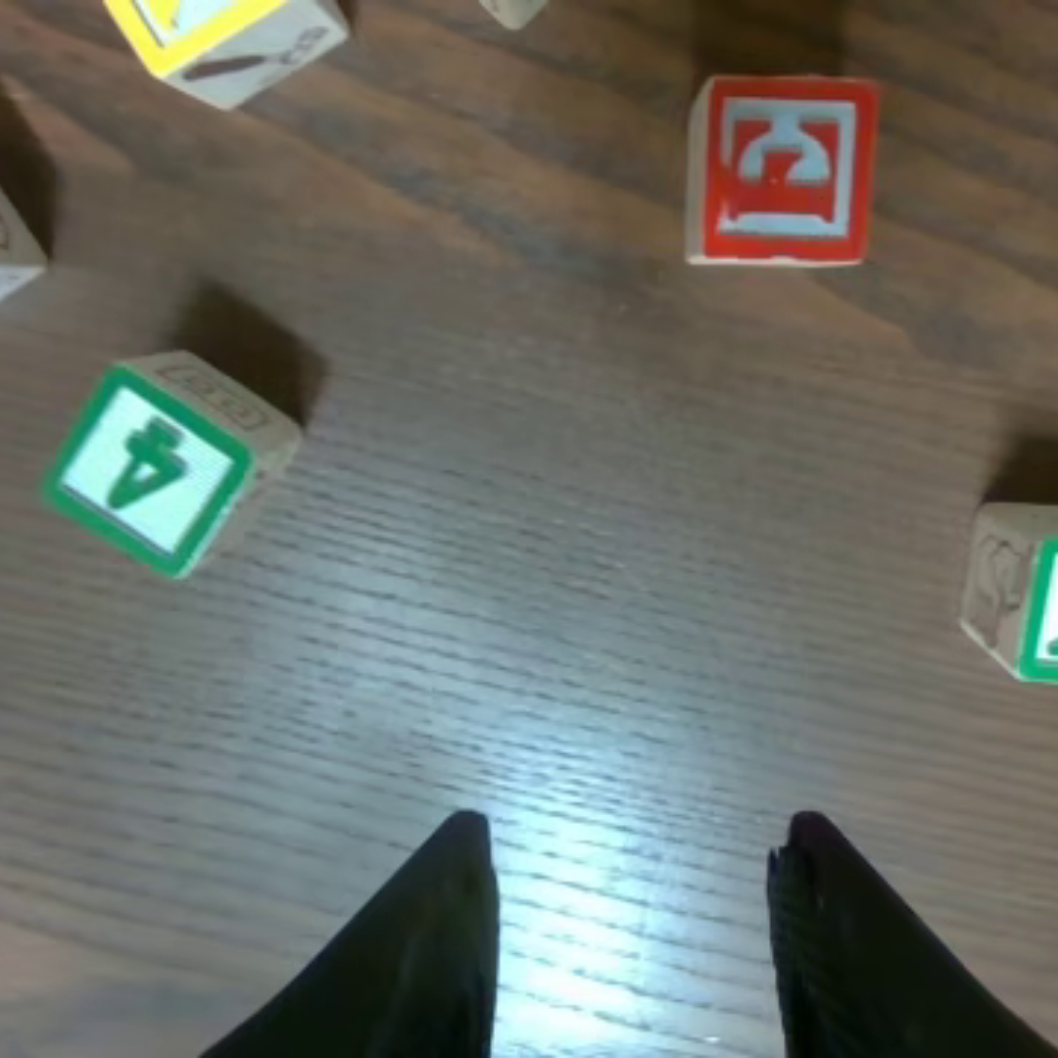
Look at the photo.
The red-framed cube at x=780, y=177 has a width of 1.2 inches.
